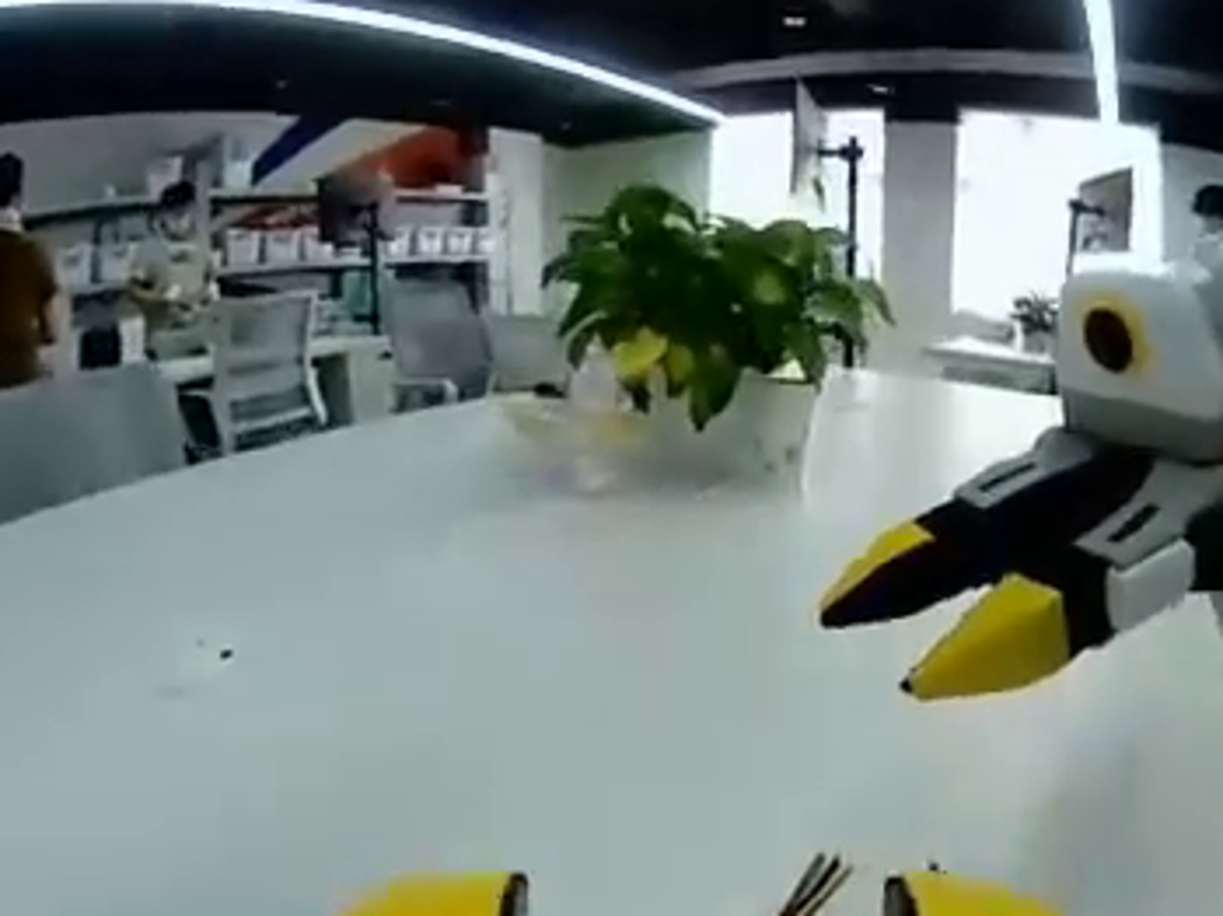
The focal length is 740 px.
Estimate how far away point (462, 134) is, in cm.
576.9
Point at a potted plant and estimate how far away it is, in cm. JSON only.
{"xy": [718, 316], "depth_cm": 74.2}
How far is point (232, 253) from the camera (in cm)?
427.7
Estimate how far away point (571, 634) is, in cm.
46.8
